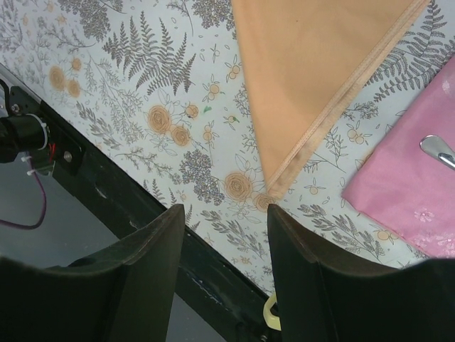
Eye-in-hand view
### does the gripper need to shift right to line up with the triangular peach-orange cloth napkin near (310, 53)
yes

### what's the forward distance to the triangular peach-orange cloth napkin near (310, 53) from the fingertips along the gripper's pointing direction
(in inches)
8 inches

